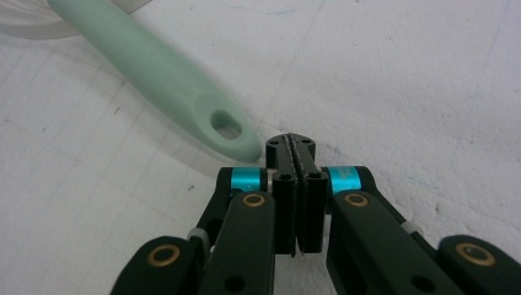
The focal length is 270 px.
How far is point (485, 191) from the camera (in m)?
0.10
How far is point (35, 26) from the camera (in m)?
0.15
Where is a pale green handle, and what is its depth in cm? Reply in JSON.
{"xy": [152, 74], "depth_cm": 12.3}
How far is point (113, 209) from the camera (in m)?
0.12
